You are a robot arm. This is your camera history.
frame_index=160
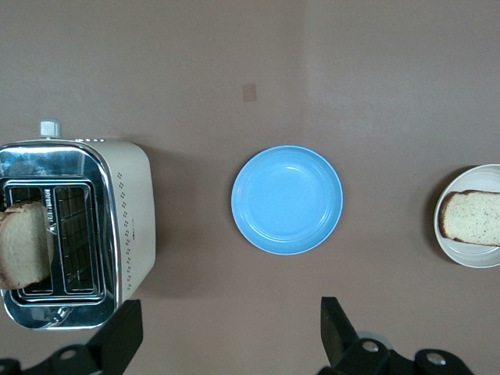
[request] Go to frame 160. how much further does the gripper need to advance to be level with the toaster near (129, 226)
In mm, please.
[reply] approx. 254 millimetres
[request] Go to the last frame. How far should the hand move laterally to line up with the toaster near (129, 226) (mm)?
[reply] left 161 millimetres
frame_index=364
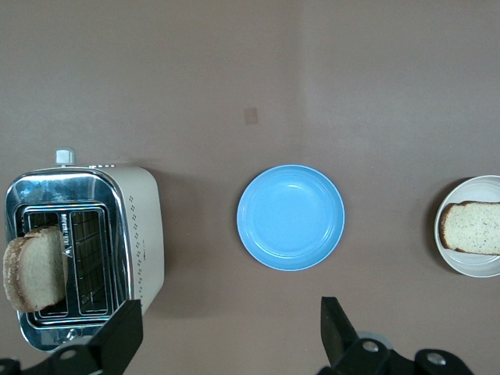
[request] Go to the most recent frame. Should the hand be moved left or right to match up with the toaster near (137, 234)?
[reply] left
